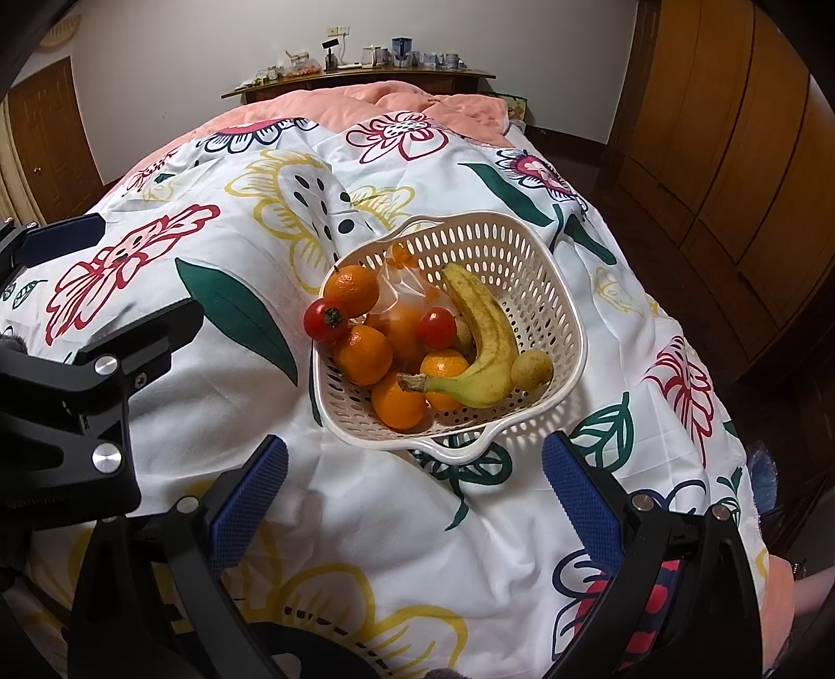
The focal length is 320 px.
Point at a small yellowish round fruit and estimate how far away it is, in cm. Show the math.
Location: (532, 370)
Edge pixels: (523, 352), (539, 387)
Size in pixels = sqrt((539 - 523)^2 + (387 - 352)^2) = 38 px
Actual size ≈ 2.4 cm
Distance = focal length * actual size / size in pixels = 320 * 2.4 / 38 = 20.2 cm
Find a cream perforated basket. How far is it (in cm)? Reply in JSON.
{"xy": [565, 334], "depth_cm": 18.0}
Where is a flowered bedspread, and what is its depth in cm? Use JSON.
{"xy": [396, 532], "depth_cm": 13.0}
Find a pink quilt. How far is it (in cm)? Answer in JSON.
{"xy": [396, 102], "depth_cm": 79.7}
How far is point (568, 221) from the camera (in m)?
0.34
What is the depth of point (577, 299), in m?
0.27
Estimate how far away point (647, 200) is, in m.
1.49
